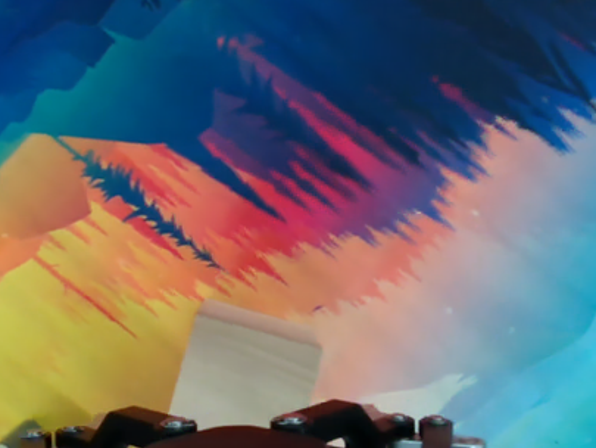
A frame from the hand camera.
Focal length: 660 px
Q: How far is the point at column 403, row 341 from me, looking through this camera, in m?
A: 0.358 m or so.
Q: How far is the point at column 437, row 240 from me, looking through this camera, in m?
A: 0.358 m or so.
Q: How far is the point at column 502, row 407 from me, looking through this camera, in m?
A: 0.362 m or so.
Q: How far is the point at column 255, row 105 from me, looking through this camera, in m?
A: 0.350 m or so.
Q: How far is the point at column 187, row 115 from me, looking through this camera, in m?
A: 0.348 m or so.
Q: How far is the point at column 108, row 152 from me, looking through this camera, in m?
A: 0.346 m or so.
